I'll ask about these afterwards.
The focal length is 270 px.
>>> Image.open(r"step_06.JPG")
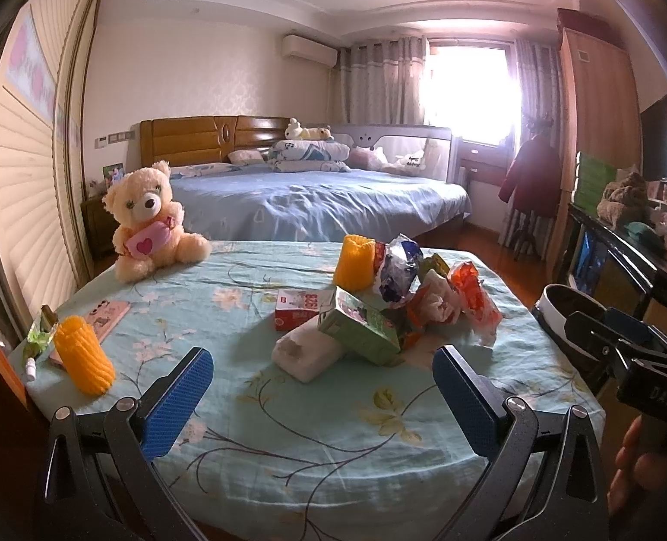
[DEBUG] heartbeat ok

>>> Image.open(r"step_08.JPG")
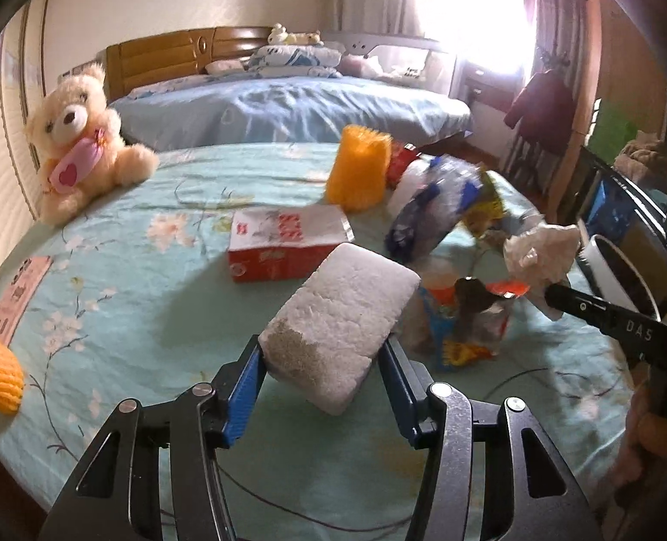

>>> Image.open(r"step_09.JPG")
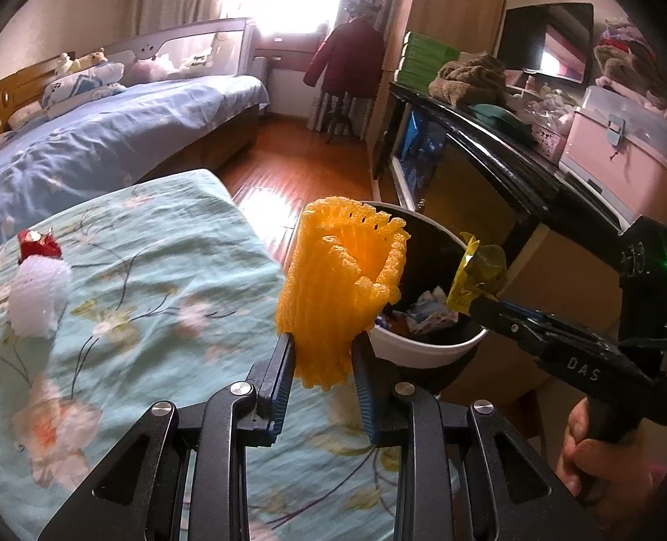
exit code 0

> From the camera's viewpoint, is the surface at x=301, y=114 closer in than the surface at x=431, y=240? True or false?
false
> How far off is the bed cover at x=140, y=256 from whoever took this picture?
around 0.216 m
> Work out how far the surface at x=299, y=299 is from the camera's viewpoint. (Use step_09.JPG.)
around 0.107 m
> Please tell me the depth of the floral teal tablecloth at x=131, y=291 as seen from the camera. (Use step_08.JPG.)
around 0.163 m
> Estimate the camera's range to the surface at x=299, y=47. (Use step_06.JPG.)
around 2.354 m
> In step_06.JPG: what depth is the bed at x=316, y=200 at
around 0.770 m
